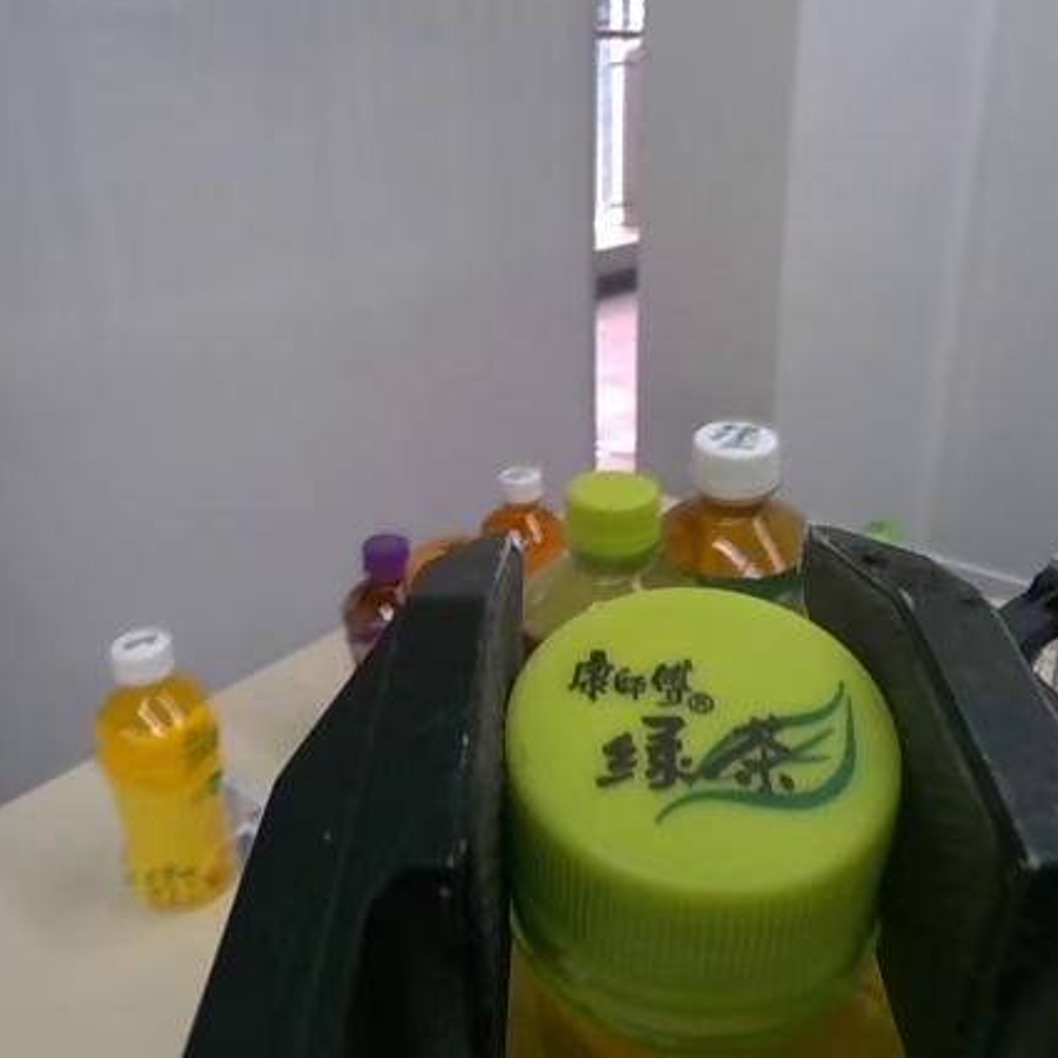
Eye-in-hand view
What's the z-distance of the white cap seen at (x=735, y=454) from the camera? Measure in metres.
0.327 m
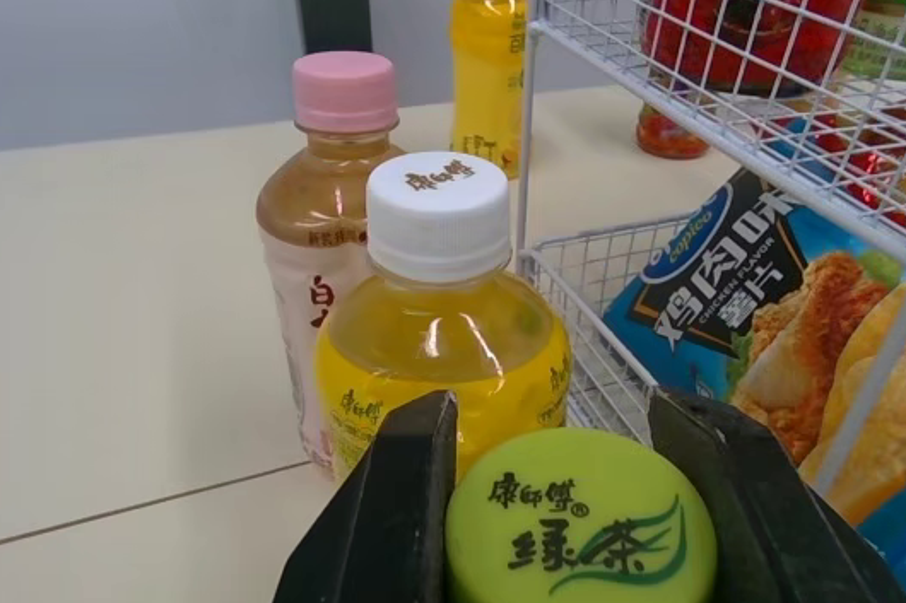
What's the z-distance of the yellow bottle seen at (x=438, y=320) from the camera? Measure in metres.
0.142 m
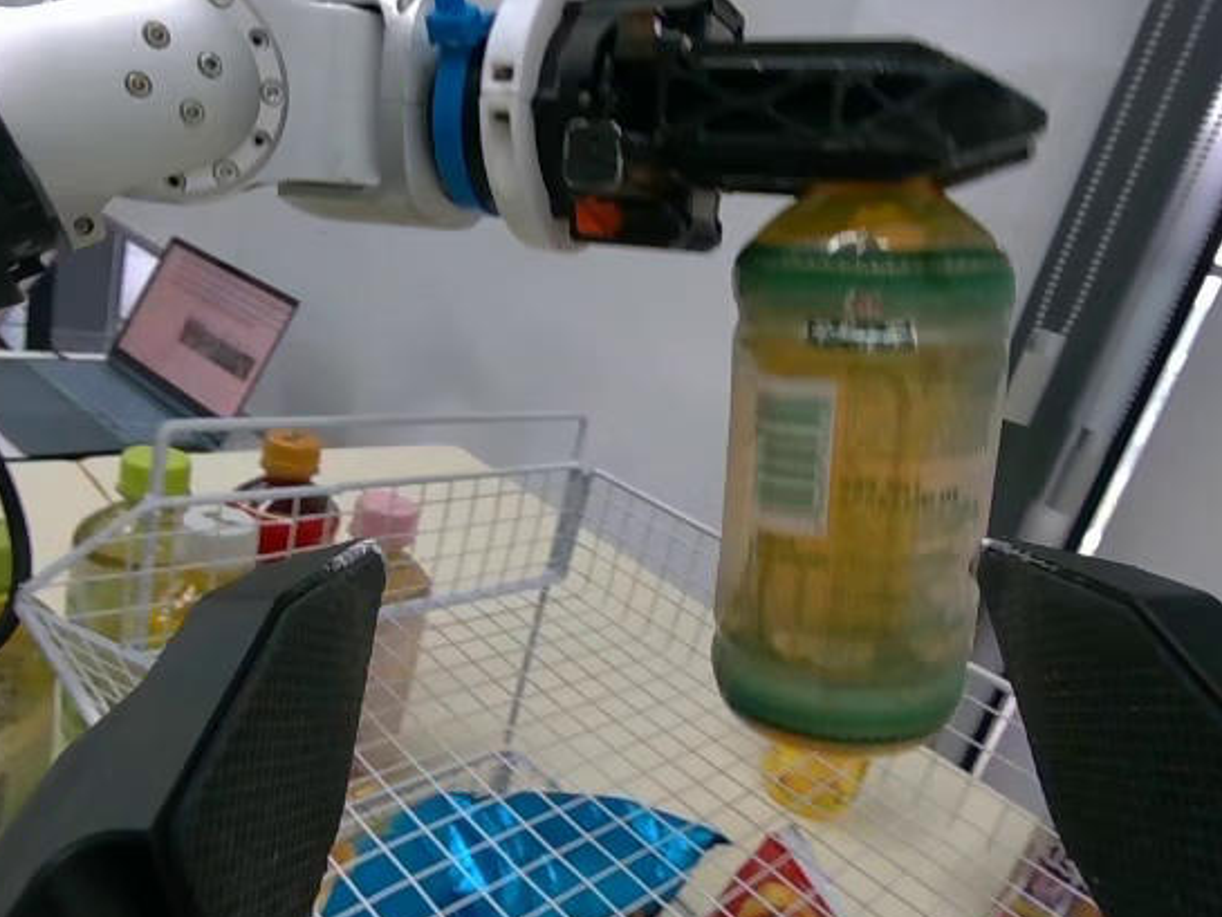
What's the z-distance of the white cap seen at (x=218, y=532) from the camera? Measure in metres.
0.338 m
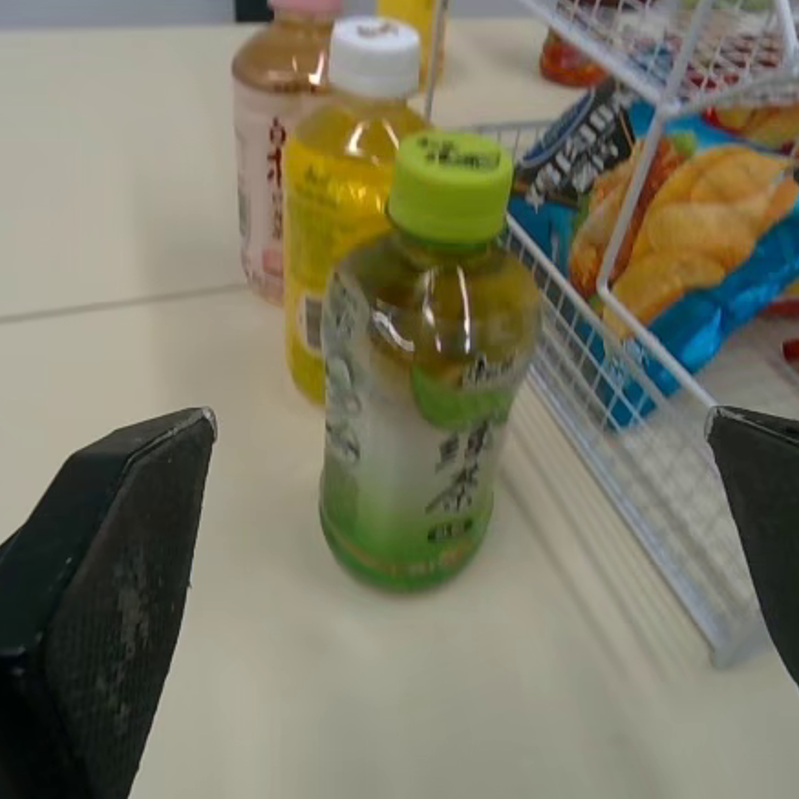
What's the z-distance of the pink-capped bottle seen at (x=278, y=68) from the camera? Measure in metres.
0.286 m
